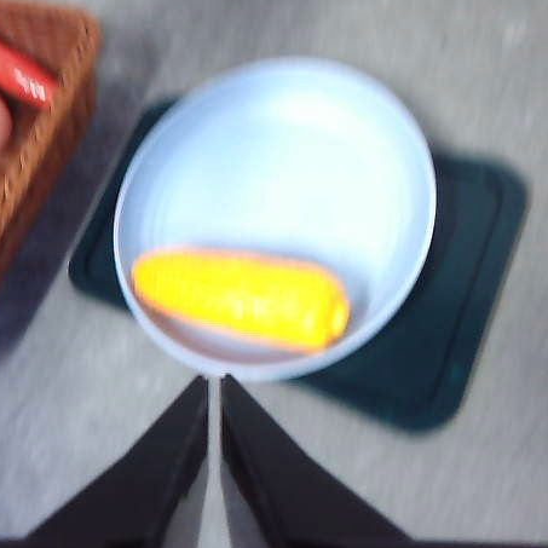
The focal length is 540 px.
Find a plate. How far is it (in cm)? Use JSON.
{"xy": [292, 157], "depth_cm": 37.0}
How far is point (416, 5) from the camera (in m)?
0.387
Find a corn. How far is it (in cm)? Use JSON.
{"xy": [281, 303], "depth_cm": 29.6}
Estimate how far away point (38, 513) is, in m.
0.345
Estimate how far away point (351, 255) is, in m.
0.335
